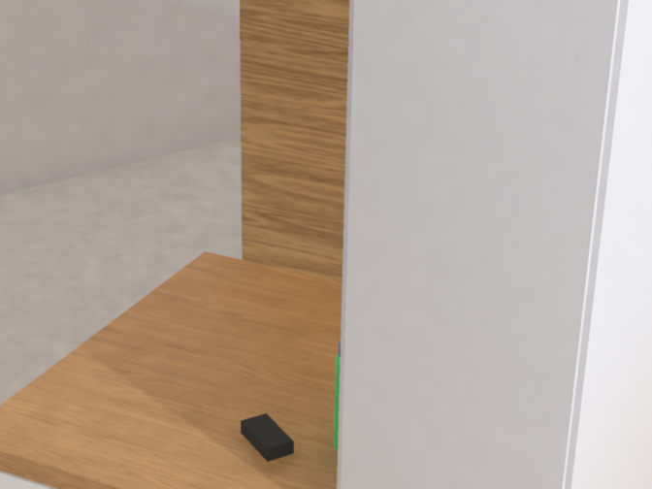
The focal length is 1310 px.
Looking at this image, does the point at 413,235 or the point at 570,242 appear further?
the point at 413,235

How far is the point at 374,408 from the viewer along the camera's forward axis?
1274 mm

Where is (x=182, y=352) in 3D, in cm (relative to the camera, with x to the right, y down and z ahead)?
(-18.4, 13.9, 168.3)

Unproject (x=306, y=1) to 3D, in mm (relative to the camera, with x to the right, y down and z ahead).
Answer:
(-29, -349, 1882)

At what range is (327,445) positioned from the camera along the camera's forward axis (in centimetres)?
149.5

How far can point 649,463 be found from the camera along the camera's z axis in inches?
54.23

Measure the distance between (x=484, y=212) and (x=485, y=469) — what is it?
0.841ft

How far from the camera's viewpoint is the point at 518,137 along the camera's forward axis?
3.536 feet

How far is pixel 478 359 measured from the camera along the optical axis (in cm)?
118.0

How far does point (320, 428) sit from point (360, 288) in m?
0.345

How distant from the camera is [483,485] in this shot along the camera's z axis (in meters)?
1.228

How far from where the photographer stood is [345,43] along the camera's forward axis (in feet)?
6.168

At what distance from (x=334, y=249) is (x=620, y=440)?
2.709ft

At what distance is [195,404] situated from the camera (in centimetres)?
157.1

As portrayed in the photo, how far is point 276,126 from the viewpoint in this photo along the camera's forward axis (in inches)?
78.12

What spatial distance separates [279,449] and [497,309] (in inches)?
16.24

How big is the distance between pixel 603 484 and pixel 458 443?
6.03 inches

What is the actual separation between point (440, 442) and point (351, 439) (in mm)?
105

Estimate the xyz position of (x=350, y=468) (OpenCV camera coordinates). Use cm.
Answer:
(2.5, 22.6, 132.0)
